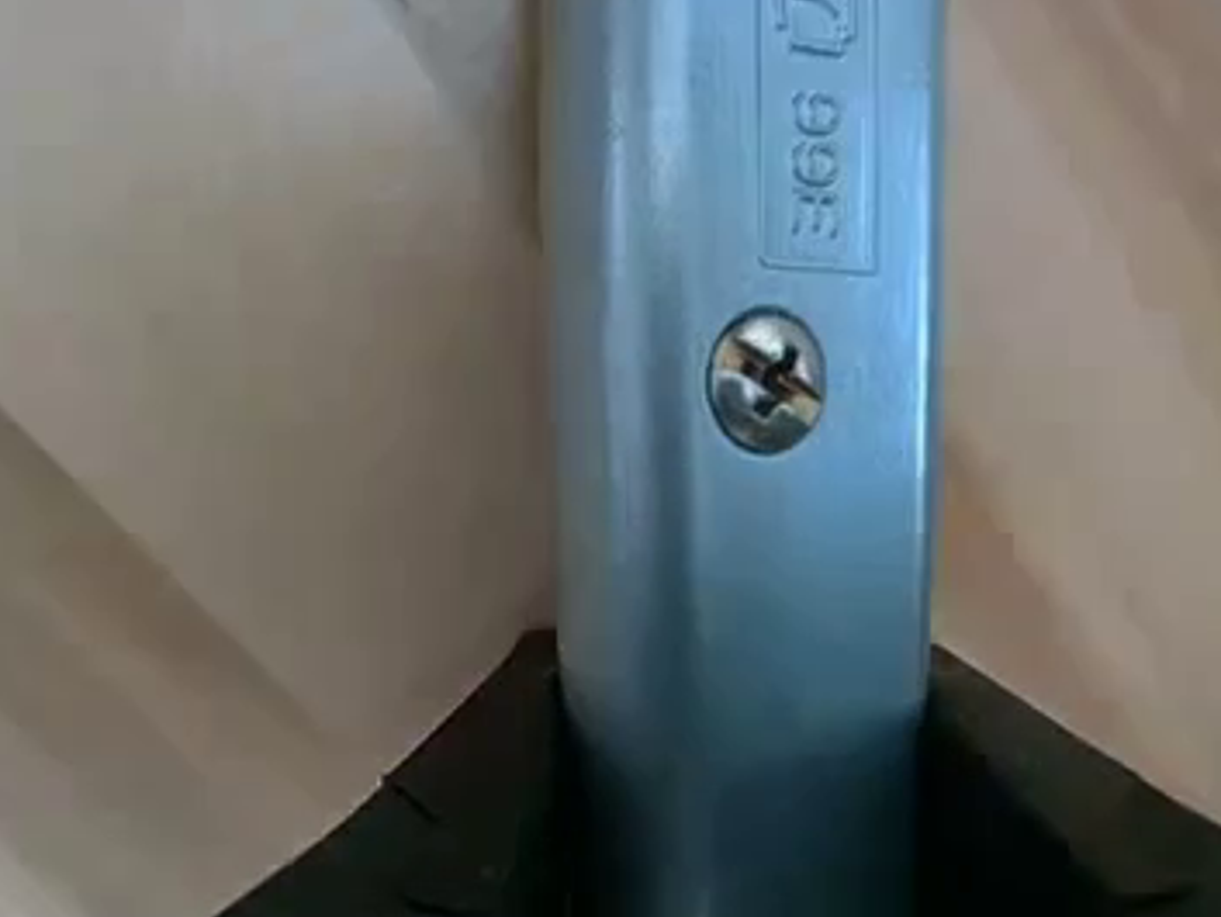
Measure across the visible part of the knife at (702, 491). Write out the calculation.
True span: about 2.6 cm
Edges: (562, 491), (928, 491)
Apparent span = 928 - 562 = 366 px
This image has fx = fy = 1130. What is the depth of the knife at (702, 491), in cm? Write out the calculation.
Distance = focal length * true span / apparent span = 1130 * 2.6 / 366 = 8.0 cm
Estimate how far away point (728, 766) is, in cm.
8.0
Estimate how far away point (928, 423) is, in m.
0.080
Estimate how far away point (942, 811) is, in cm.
8.0
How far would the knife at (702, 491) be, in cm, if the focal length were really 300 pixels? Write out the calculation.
Distance = focal length * true span / apparent span = 300 * 2.6 / 366 = 2.1 cm
